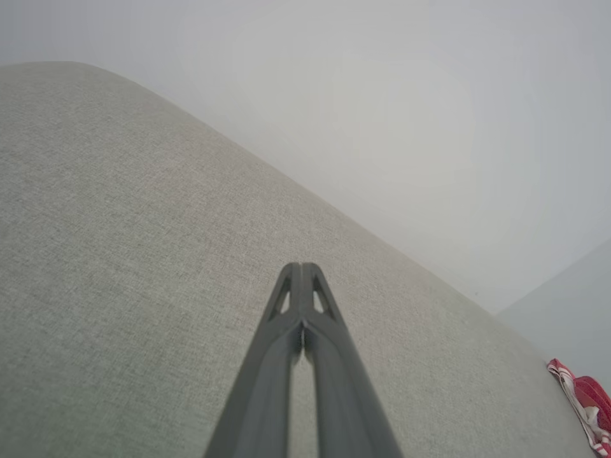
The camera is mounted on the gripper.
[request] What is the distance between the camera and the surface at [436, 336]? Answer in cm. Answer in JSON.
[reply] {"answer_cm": 34.5}
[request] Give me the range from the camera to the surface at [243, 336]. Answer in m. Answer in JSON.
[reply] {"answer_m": 0.222}
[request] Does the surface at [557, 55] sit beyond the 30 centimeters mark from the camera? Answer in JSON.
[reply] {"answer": true}
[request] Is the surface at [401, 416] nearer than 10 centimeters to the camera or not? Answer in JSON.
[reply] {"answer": false}
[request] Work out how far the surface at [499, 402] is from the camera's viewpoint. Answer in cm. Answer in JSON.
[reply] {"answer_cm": 32.3}
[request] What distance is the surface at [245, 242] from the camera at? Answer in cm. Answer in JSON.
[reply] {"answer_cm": 29.0}
